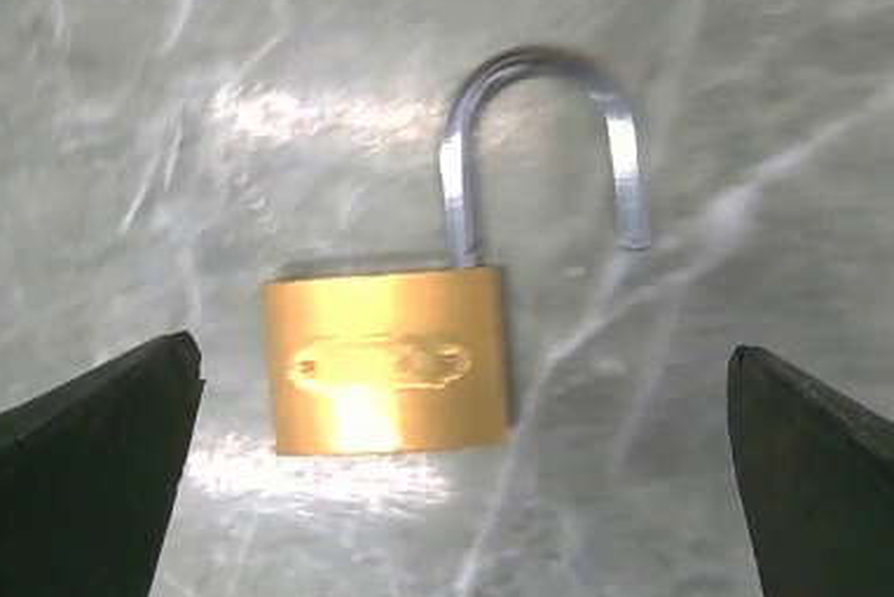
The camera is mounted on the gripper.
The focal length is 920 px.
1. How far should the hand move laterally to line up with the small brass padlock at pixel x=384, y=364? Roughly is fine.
3 cm to the left.
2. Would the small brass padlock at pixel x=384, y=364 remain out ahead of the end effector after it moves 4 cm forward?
Yep.
